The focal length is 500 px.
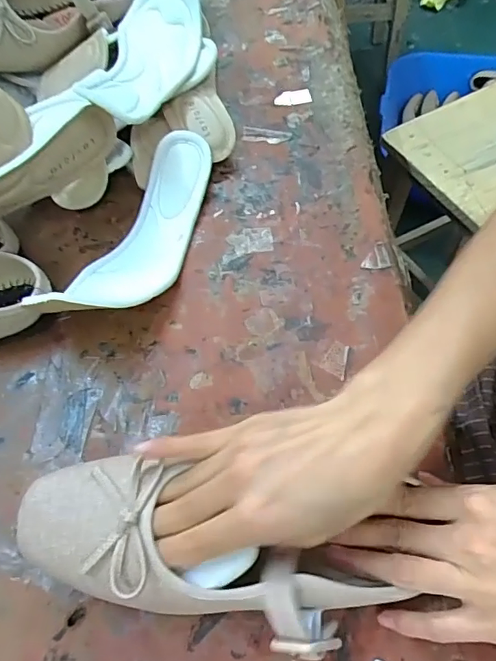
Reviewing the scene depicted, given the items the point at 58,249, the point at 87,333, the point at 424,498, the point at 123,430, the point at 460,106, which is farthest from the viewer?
the point at 460,106

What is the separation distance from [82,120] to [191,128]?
0.113m

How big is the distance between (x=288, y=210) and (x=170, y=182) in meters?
0.109

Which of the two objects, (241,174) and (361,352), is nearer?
(361,352)

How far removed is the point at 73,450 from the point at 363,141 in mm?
382

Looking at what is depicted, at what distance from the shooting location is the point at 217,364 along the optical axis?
0.374 metres

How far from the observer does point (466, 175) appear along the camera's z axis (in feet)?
2.400

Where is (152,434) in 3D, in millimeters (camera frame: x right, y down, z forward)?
(-67, 72, 349)

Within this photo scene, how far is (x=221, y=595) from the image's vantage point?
0.853 feet

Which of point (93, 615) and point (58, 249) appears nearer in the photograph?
point (93, 615)

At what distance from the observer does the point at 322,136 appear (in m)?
0.493

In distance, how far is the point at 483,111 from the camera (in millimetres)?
799

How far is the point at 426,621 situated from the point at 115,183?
417mm

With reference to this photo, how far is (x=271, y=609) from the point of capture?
9.99 inches

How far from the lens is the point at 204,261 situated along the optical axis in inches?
16.74

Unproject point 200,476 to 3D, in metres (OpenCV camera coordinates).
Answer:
(-0.026, 0.080, 0.274)

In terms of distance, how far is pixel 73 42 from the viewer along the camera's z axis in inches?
20.39

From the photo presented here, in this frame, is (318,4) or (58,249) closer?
(58,249)

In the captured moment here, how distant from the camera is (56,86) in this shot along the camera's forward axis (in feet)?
1.698

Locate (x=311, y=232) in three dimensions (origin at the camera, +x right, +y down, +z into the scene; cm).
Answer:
(5.6, -8.6, 43.7)

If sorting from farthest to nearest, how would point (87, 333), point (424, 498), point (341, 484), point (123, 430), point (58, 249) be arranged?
1. point (58, 249)
2. point (87, 333)
3. point (123, 430)
4. point (424, 498)
5. point (341, 484)

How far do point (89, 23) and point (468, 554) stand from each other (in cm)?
59.6

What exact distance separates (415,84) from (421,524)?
4.626ft
